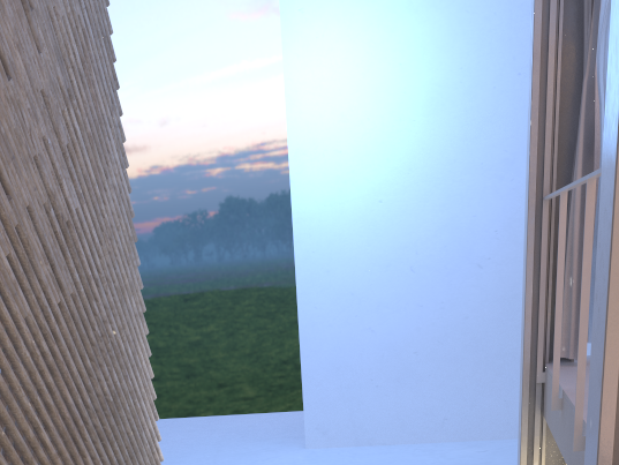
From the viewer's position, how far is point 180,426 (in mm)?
11794

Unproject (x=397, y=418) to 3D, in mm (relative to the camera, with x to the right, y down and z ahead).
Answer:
(882, 1661, 9559)

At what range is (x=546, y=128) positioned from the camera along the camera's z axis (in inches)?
130

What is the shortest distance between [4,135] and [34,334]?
1.94 feet

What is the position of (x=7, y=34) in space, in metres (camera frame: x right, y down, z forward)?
(-0.98, -0.59, 3.60)

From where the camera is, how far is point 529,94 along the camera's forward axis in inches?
134

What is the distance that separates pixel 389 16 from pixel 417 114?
2.53 ft

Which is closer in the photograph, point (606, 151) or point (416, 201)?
point (606, 151)

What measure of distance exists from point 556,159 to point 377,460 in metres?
5.93

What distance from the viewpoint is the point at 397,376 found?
31.4 ft

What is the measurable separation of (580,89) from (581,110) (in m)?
0.18

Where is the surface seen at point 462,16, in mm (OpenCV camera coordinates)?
(1245, -1588, 9531)

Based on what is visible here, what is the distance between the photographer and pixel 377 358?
9594mm

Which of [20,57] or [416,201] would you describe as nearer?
[20,57]

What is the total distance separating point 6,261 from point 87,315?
1.00m

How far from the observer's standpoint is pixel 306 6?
9723mm

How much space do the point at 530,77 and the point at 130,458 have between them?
240 centimetres

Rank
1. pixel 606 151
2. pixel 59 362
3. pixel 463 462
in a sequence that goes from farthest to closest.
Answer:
pixel 463 462 > pixel 59 362 > pixel 606 151

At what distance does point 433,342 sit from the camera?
9520 mm

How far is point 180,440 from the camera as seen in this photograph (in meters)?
10.8

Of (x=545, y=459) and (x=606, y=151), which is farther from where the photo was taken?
(x=545, y=459)

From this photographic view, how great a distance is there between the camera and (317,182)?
31.8 feet

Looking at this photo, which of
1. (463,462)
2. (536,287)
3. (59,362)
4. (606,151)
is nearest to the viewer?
(606,151)
